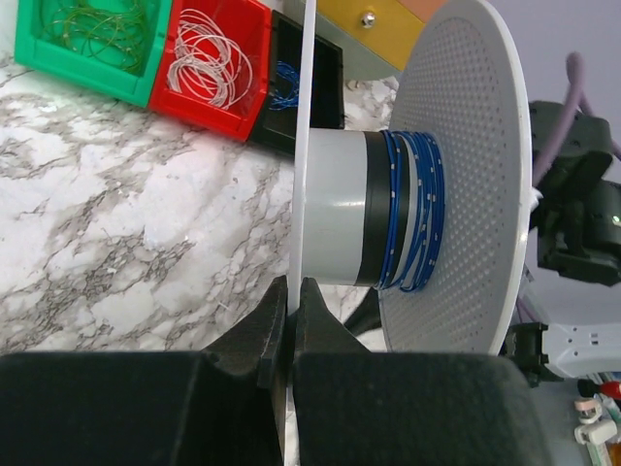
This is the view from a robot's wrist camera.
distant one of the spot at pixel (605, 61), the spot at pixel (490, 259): the spot at pixel (605, 61)
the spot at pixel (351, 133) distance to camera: 7 inches
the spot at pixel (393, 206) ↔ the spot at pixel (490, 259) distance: 2 inches
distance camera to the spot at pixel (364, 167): 6 inches
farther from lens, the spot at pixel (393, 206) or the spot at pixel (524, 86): the spot at pixel (393, 206)
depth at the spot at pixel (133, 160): 17 inches
